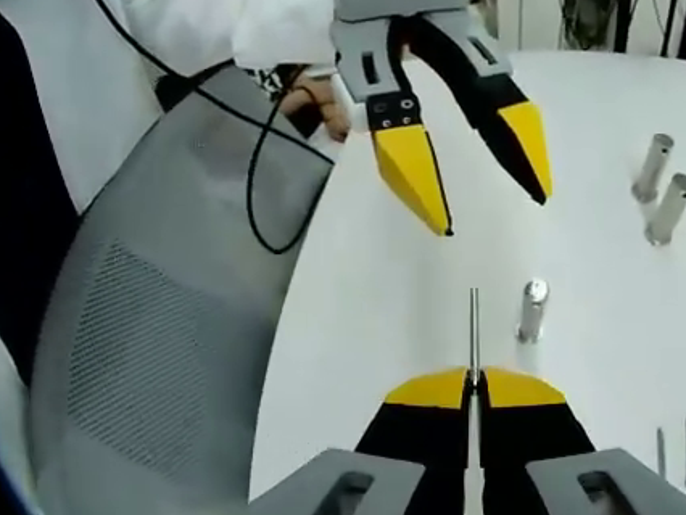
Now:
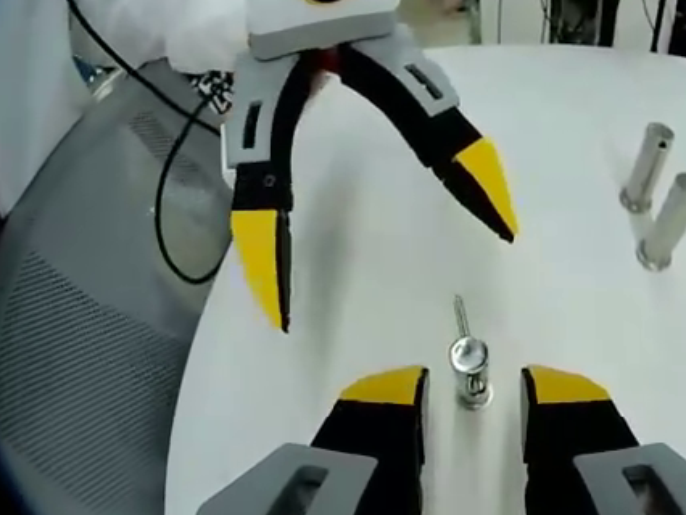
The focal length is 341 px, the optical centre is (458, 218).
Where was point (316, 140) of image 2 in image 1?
hidden
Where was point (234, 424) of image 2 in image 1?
[326, 377]
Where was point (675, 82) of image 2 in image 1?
[683, 86]
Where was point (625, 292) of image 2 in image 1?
[635, 262]
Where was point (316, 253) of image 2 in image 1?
[390, 235]
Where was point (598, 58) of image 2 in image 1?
[612, 64]
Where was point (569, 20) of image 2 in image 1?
[583, 13]
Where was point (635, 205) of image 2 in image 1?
[644, 196]
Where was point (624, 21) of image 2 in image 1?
[637, 15]
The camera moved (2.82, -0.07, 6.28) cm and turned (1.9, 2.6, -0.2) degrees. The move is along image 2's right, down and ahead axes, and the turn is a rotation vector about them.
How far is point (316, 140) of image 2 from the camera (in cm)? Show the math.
Same point in image 1: hidden, so can't triangulate
Depth by eye ~ 32.2 cm
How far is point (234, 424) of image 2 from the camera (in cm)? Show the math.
Same point in image 1: (326, 377)
Lens distortion: too large to triangulate
Depth by eye ~ 14.0 cm
